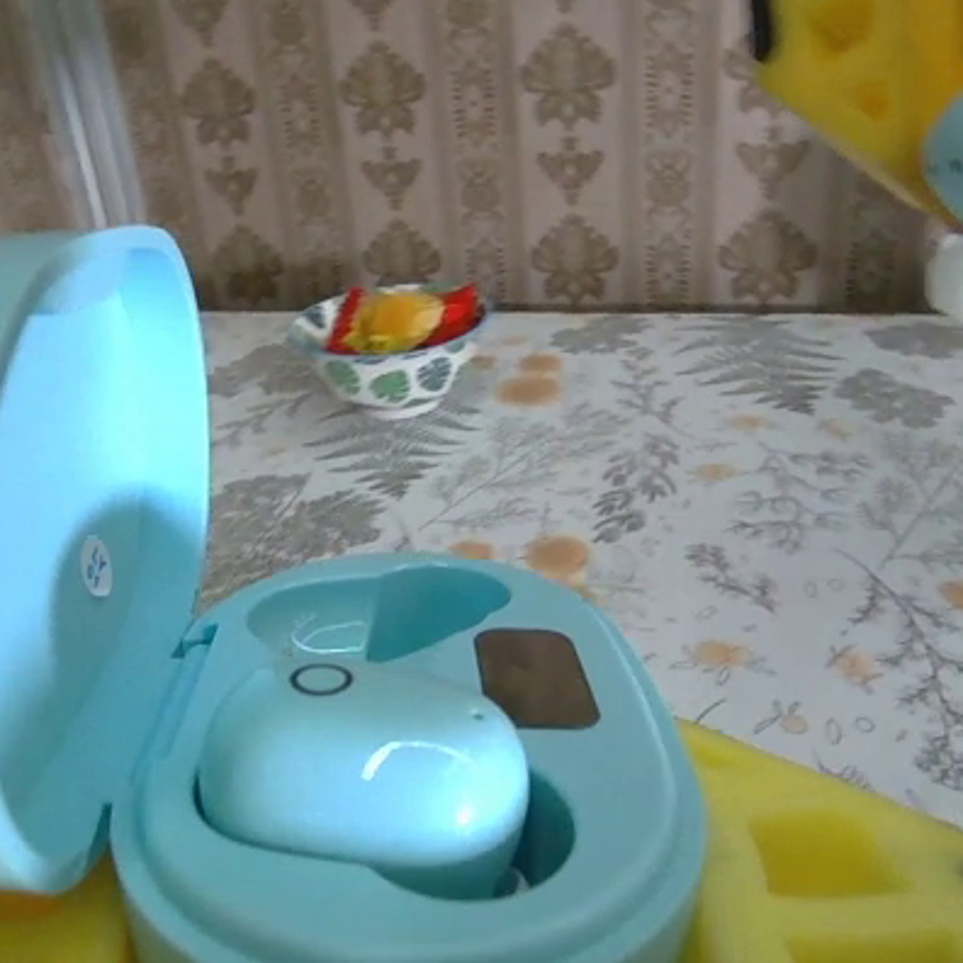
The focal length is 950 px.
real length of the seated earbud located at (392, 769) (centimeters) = 2.0
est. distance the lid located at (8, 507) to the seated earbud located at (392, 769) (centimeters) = 3.1
